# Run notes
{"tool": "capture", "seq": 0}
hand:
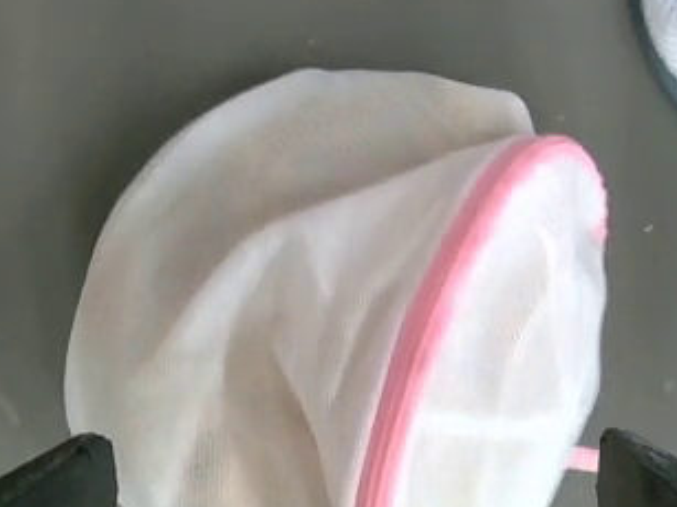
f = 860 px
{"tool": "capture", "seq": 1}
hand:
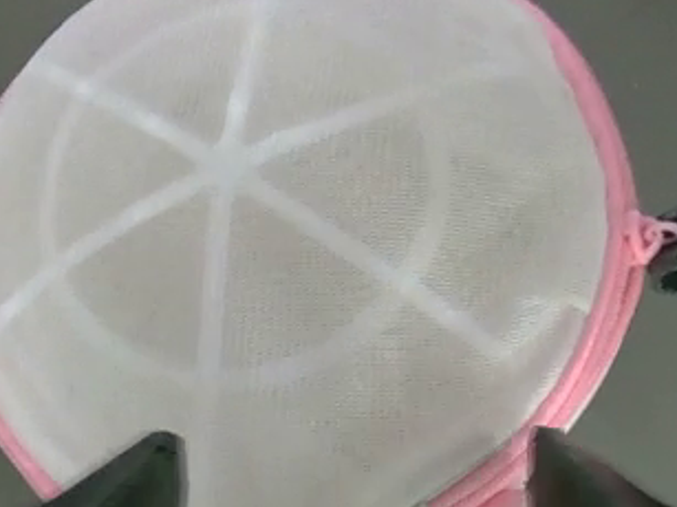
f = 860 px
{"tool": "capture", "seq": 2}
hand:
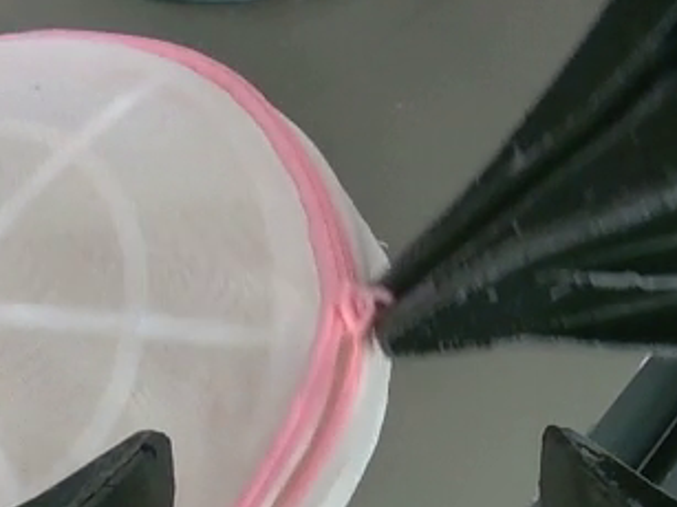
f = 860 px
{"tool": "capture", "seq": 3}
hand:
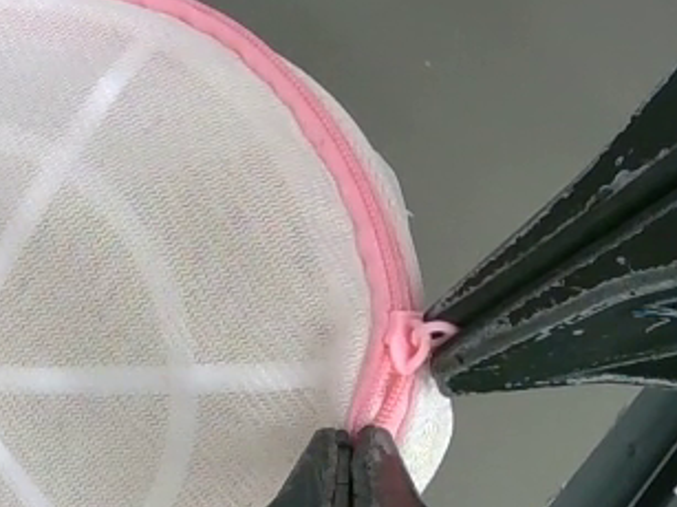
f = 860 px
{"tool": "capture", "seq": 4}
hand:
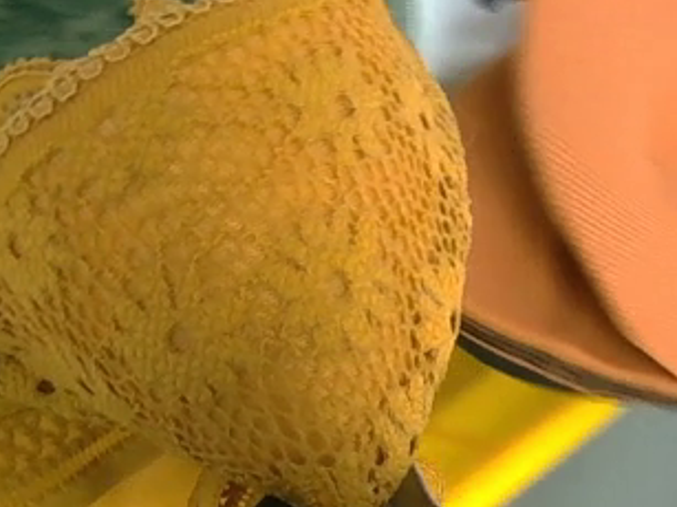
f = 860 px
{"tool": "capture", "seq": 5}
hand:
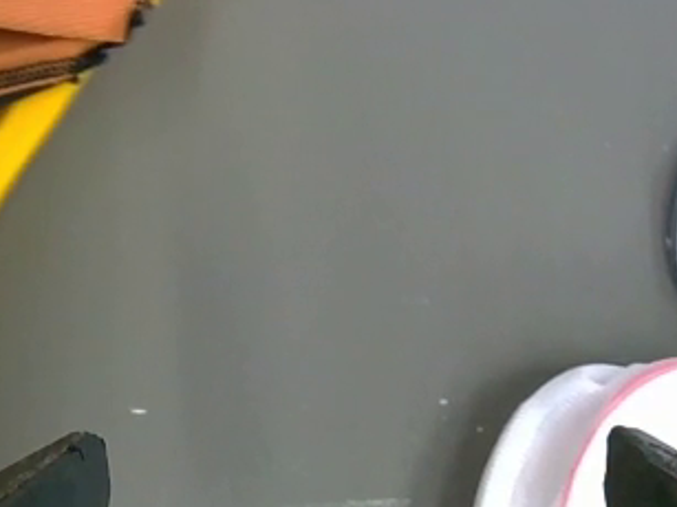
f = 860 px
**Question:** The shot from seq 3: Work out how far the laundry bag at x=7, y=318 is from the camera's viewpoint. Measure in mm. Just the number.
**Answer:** 151

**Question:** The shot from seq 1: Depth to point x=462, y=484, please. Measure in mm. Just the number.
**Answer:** 154

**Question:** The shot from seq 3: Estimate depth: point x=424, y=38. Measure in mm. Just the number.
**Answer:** 340

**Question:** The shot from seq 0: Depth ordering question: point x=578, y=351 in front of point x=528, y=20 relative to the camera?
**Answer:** yes

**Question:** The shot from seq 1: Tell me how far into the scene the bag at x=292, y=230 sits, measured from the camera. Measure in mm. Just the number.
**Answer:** 172

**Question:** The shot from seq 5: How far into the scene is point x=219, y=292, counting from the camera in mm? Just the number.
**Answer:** 348

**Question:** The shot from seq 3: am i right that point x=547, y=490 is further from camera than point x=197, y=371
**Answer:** yes

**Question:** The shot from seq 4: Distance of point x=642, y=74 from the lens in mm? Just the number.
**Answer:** 246

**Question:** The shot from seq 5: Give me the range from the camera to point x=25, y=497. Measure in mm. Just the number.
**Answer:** 111

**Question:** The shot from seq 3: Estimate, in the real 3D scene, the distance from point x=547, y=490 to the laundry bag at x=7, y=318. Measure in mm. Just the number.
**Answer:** 240

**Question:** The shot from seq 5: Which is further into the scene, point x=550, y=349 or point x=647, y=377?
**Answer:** point x=550, y=349

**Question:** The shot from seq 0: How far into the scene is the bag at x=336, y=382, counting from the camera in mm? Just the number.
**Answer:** 207

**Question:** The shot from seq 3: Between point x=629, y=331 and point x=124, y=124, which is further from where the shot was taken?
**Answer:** point x=124, y=124

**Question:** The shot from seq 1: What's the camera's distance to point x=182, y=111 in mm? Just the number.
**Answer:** 184

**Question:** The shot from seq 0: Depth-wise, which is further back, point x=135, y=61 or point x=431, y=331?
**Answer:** point x=135, y=61

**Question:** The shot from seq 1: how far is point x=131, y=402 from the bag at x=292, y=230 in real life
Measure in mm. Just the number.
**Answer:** 47

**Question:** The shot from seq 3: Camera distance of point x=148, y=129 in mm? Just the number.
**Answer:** 149

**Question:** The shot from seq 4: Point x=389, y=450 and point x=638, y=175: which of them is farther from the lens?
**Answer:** point x=638, y=175

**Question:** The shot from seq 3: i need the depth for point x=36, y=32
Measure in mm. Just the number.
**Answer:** 155

